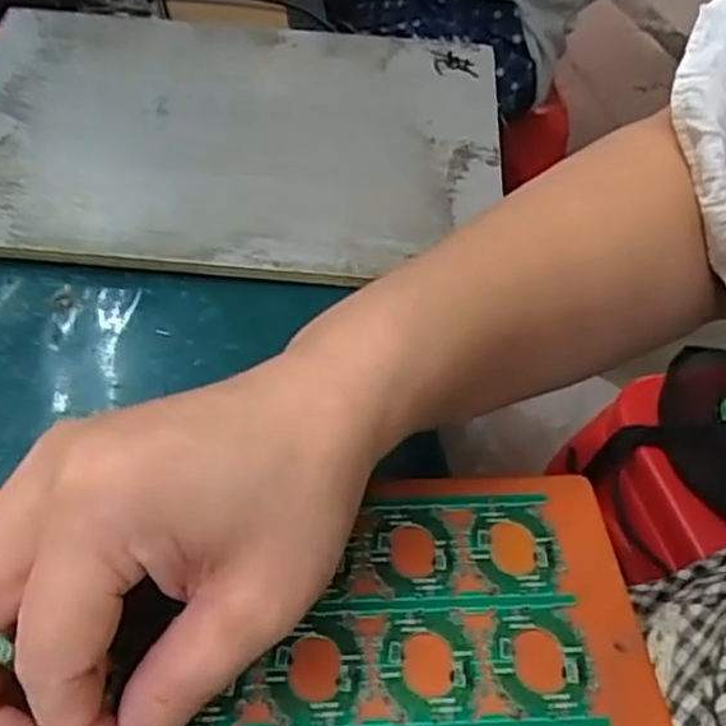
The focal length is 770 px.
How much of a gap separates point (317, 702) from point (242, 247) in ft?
0.747

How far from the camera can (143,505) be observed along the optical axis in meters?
0.170

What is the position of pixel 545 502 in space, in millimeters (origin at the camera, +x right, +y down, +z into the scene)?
(65, 50, 275)

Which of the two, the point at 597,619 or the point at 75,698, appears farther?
the point at 597,619

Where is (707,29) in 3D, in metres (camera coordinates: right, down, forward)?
(0.125, -0.121, 0.292)

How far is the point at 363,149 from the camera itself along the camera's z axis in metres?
0.433

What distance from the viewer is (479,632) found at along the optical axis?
23.9cm

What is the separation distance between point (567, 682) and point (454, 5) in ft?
3.116

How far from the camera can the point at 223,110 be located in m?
0.448

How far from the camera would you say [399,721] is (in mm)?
217

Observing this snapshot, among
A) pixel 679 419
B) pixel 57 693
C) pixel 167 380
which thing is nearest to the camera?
pixel 57 693

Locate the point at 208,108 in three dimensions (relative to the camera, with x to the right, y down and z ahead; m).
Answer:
(-0.090, -0.146, 0.449)

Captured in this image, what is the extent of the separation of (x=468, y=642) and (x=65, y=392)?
195 millimetres

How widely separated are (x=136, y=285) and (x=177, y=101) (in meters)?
0.135

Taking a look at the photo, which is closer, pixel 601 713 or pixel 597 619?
pixel 601 713

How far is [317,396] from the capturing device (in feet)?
0.681

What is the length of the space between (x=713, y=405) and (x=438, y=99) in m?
0.397

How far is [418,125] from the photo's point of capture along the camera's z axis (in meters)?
0.443

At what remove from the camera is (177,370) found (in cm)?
33.8

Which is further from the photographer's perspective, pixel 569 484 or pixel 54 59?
pixel 54 59

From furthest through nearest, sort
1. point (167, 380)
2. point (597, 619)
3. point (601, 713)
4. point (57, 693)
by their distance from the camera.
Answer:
point (167, 380) → point (597, 619) → point (601, 713) → point (57, 693)

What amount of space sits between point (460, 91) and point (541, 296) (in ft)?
0.797

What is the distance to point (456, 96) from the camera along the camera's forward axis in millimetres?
462
